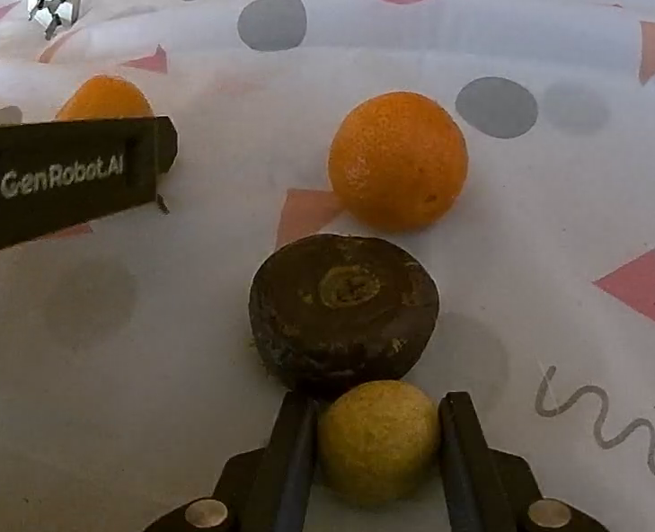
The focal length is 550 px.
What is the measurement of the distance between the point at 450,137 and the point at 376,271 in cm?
4.4

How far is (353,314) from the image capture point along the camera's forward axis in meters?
0.120

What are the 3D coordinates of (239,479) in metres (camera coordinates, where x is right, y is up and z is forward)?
(-0.016, -0.037, 0.091)

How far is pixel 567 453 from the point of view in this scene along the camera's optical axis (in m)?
0.114

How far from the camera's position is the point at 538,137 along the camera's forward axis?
0.176m

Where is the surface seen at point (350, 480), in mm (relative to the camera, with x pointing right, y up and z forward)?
(4, -43, 105)

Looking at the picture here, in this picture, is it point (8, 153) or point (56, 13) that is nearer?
point (8, 153)

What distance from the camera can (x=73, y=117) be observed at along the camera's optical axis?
161mm

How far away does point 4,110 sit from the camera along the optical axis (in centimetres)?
21.4

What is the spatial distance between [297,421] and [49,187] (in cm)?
6.3

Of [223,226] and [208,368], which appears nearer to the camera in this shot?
[208,368]

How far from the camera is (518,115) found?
18.3 cm

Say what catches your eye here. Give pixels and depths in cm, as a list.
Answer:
- small yellowish-green round fruit [377,445]: 10.3 cm

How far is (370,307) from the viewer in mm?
120

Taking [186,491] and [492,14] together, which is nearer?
[186,491]

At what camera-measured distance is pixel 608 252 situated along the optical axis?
0.147 metres

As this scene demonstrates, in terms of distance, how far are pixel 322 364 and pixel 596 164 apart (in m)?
0.116

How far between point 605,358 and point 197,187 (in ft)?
0.435
